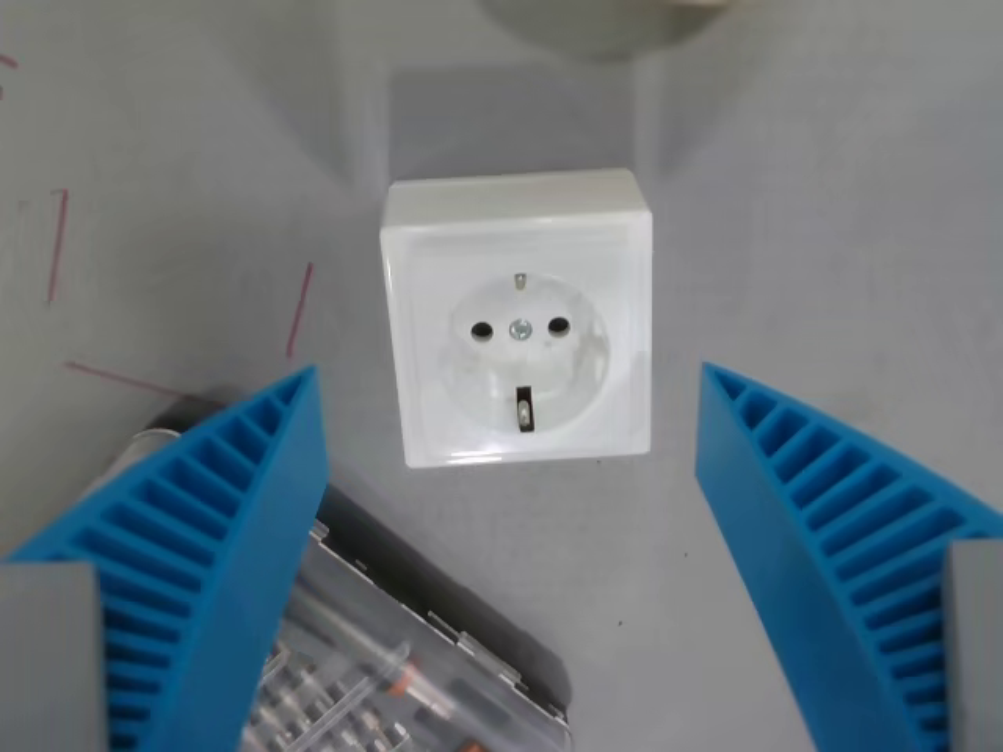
Query: Please work out how wide the white socket is. Measure in centimeters. Leave out the unit.
Result: 6.0
Query: What's the range from the camera to the white socket (centimeters)? Leave out the unit.
Result: 21.3
